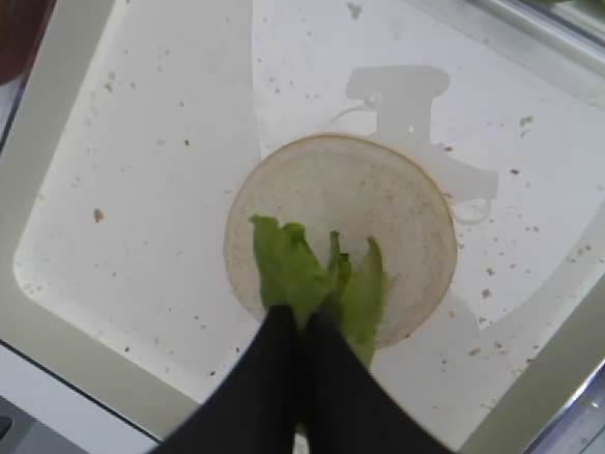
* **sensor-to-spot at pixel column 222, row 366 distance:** 10.0 in
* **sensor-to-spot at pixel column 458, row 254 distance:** 8.6 in
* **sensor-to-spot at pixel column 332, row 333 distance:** 4.0 in
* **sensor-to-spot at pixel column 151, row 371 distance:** 10.4 in
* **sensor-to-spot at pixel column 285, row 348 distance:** 3.8 in
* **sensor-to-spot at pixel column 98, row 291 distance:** 10.1 in
